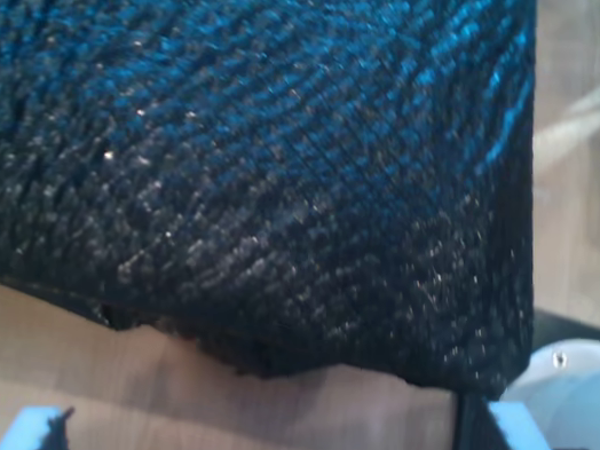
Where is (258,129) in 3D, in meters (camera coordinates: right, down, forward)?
(-0.016, -0.037, 0.269)

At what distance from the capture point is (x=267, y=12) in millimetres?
293

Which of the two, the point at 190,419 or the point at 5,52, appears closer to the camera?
the point at 5,52

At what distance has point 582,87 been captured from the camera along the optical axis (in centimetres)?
44.5

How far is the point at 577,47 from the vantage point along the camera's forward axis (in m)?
0.45

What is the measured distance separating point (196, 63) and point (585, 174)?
0.27m

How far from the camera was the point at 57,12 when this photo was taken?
0.26 metres

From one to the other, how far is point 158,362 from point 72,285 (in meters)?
0.10

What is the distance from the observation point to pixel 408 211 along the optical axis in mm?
274

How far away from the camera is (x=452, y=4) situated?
33.2 centimetres

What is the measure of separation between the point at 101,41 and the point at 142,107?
0.03m

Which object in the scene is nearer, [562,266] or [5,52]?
[5,52]

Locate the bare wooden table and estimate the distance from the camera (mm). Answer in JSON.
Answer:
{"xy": [266, 413], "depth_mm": 334}

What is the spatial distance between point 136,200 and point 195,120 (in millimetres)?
39

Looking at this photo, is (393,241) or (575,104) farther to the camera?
(575,104)

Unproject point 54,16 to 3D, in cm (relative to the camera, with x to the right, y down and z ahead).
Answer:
(-9.2, -7.8, 26.3)

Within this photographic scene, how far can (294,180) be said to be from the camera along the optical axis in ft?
0.87

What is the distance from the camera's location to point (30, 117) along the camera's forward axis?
0.805ft
